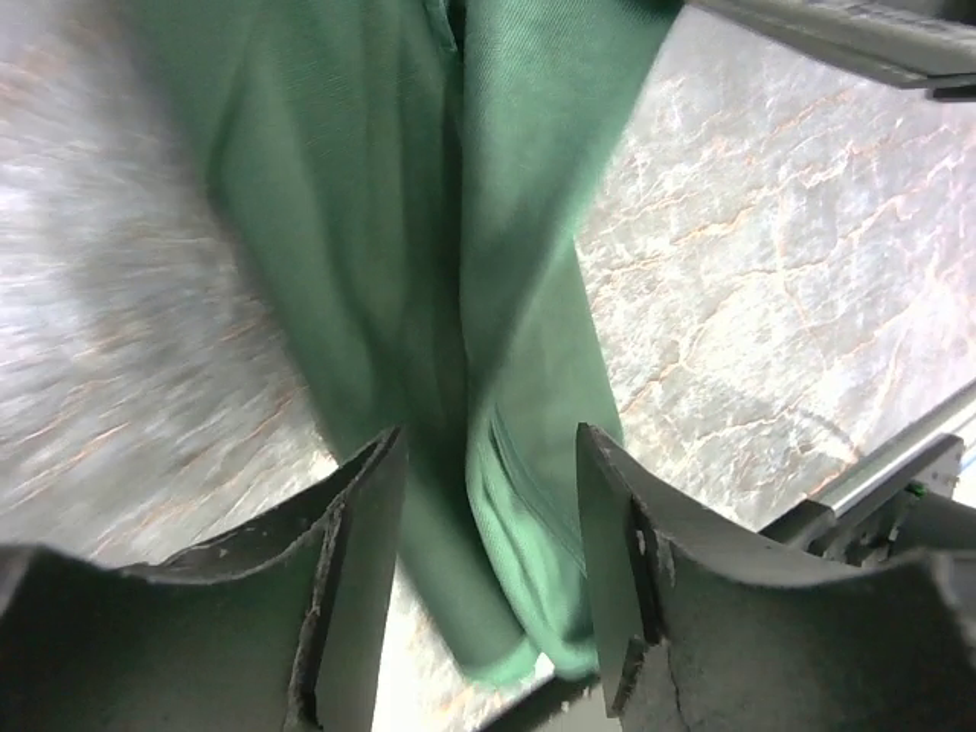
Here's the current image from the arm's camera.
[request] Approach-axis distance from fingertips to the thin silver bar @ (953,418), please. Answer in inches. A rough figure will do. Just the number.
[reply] 7
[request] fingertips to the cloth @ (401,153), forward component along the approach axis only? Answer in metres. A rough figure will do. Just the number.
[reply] 0.06
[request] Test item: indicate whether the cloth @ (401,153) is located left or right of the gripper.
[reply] left
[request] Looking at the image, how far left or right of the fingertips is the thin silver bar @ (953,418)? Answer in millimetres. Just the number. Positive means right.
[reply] 338
